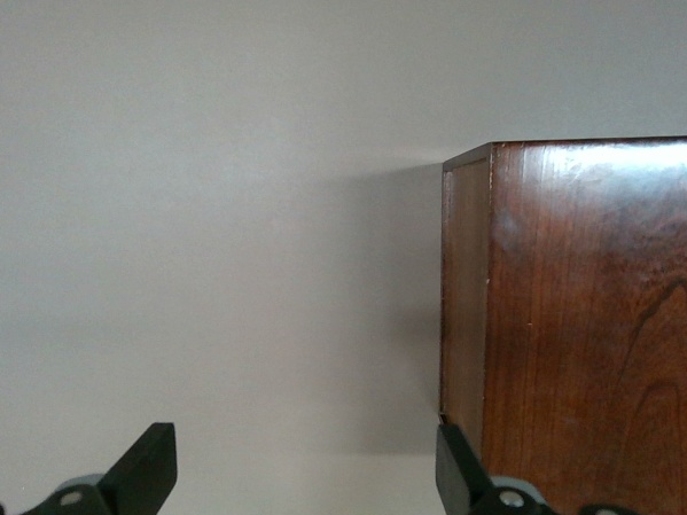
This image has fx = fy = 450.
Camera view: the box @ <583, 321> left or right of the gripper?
right

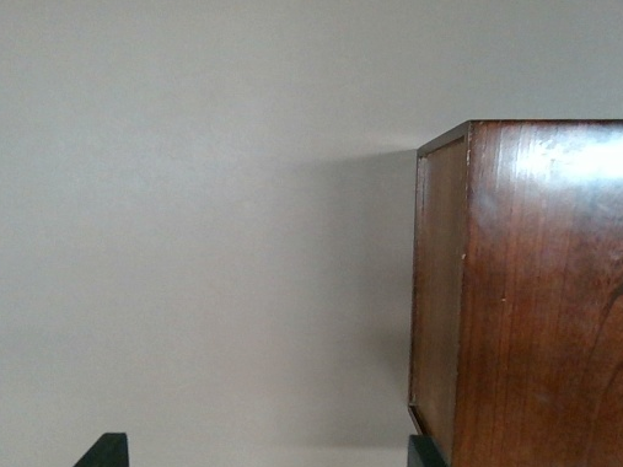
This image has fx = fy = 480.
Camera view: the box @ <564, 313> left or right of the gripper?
right

